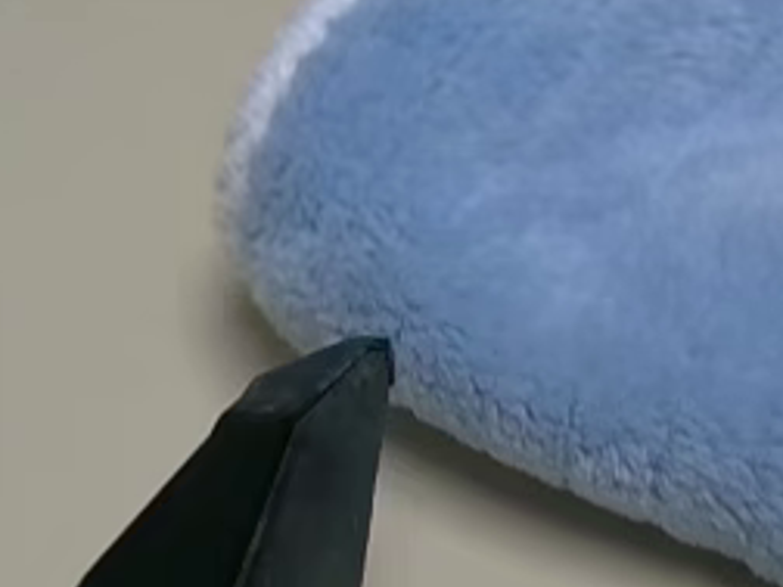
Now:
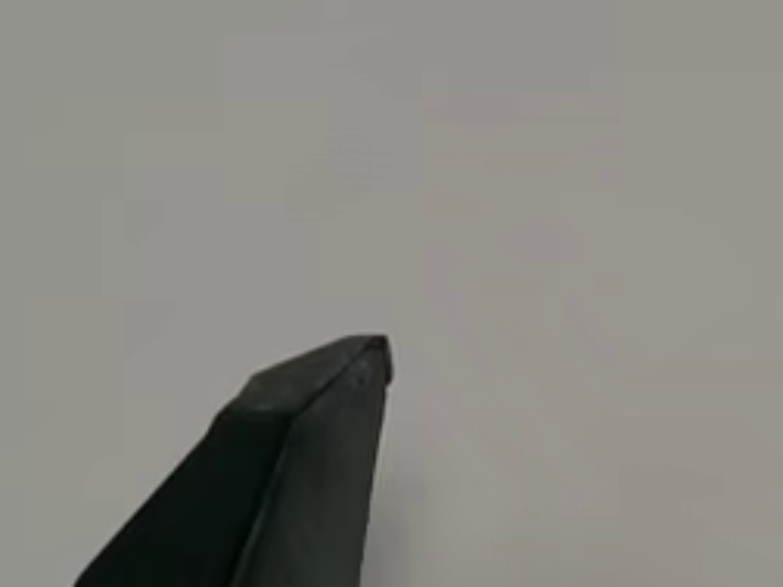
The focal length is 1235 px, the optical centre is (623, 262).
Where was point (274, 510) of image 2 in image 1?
on the gripper
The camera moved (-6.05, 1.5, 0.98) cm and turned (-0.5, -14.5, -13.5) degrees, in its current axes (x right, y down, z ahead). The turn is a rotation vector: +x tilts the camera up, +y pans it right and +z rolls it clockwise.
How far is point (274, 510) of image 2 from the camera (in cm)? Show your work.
Same point in image 1: it moves with the camera, so can't triangulate
Estimated depth ≈ 9.3 cm
